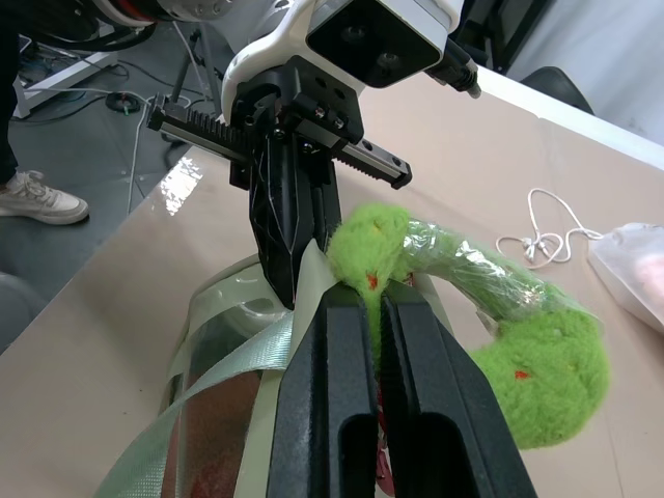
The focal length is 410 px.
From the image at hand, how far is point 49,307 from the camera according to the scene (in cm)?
23.3

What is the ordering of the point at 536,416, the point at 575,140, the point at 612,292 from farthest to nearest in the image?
the point at 575,140 > the point at 612,292 > the point at 536,416

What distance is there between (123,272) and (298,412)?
0.24 m

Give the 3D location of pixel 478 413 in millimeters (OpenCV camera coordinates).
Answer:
(23, 25, 61)

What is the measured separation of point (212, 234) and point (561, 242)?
367 millimetres

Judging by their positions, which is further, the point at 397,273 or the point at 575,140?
the point at 575,140

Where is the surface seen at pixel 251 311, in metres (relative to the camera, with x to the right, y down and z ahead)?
(-0.027, 0.023, 0.148)

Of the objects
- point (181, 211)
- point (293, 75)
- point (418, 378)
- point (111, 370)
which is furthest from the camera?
point (181, 211)

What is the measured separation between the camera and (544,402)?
0.301 ft

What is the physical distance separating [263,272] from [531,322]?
0.299 ft

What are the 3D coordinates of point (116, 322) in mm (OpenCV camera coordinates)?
(-124, 43, 241)

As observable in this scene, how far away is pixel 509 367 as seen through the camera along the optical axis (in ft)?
0.29

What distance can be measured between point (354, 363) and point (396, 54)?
0.13 m

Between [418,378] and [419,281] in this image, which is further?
[419,281]

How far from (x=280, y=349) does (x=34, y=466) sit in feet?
0.55

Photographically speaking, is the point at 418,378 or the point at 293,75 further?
the point at 293,75

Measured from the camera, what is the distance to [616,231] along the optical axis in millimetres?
440

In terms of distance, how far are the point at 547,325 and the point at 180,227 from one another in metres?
0.26

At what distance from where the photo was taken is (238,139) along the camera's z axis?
0.17 meters

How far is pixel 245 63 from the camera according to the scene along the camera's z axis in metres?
0.17

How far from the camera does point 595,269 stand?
42.9cm

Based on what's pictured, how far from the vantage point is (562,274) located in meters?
0.41

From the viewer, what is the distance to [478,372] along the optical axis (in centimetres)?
6.7
